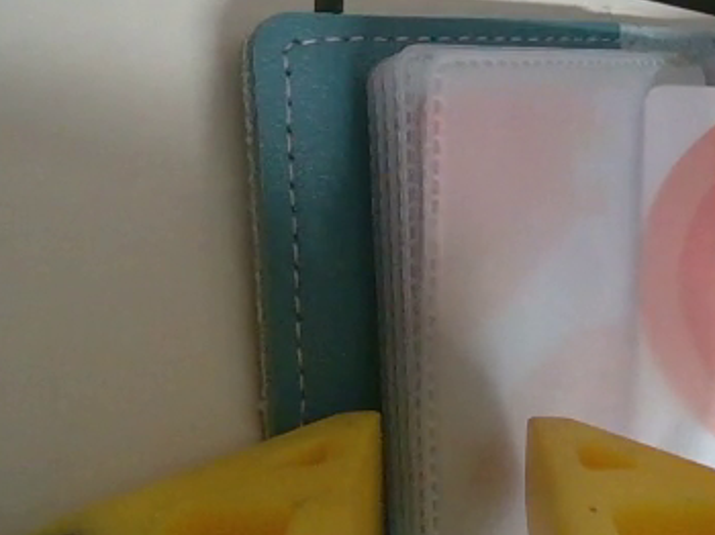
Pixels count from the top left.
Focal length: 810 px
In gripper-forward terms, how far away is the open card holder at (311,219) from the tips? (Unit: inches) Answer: 0.3 inches.
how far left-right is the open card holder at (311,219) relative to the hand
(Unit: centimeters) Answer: 1.6 centimeters left.
